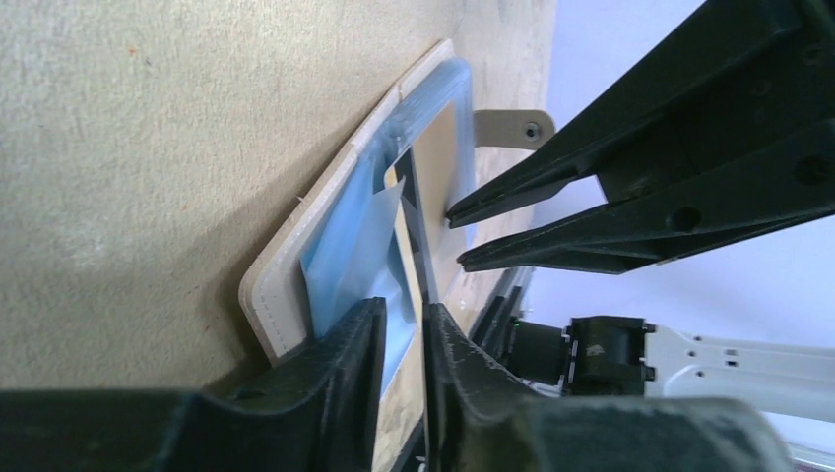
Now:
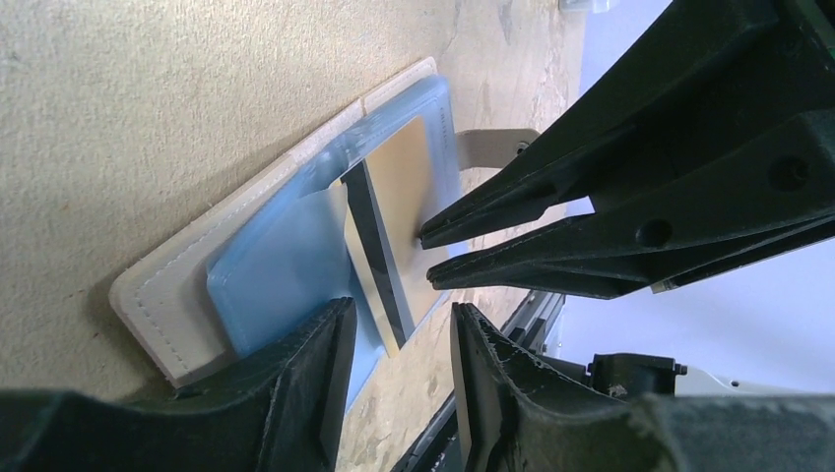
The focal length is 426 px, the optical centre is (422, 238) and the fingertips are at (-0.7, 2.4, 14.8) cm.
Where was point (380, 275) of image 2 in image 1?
[417, 257]
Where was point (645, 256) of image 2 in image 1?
[671, 238]
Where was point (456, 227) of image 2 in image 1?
[487, 208]
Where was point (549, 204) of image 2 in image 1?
[565, 184]
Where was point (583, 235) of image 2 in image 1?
[616, 221]
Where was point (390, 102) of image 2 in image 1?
[421, 87]
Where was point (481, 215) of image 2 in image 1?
[511, 197]
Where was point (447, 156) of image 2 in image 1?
[467, 138]
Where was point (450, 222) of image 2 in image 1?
[481, 203]
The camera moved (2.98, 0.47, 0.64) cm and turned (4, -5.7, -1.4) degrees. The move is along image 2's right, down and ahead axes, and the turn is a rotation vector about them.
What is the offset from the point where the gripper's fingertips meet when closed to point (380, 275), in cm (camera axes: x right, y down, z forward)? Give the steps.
Match in image 1: (417, 257)
Lens distortion: small
Without the rotation = (417, 257) rotated by (-4, 5.7, 1.4) degrees = (459, 287)
Shift in x = 459 - 380 = 79 px
Pixels from centre = 459 - 422 = 37 px
Depth = (focal length * move right - pixels from centre * move ahead) / shift = (426 * 2.98 - 37 * 0.64) / 79 = (1269.48 - 23.68) / 79 = 1245.8 / 79 = 15.8 cm
Right of the camera = (x - centre x) * depth / focal length = (380 - 422) * 15.8 / 426 = -1.6 cm
Down from the camera = (y - centre y) * depth / focal length = (275 - 238) * 15.8 / 426 = 1.4 cm
Offset = (right, down, depth) - fingertips = (-1.6, 1.4, 15.8) - (-0.7, 2.4, 14.8) = (-0.9, -1.0, 1.0) cm
Is that point where the fingertips would close? maybe
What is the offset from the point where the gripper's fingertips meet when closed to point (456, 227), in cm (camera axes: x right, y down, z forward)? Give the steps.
Match in image 1: (487, 208)
Lens distortion: small
Without the rotation = (487, 208) rotated by (-4, 5.7, 1.4) degrees = (531, 240)
Shift in x = 531 - 456 = 75 px
Pixels from centre = 531 - 422 = 109 px
Depth = (focal length * move right - pixels from centre * move ahead) / shift = (426 * 2.98 - 109 * 0.64) / 75 = (1269.48 - 69.76) / 75 = 1199.72 / 75 = 16.0 cm
Right of the camera = (x - centre x) * depth / focal length = (456 - 422) * 16.0 / 426 = 1.3 cm
Down from the camera = (y - centre y) * depth / focal length = (227 - 238) * 16.0 / 426 = -0.4 cm
Offset = (right, down, depth) - fingertips = (1.3, -0.4, 16.0) - (-0.7, 2.4, 14.8) = (2.0, -2.8, 1.2) cm
Is that point where the fingertips would close? no
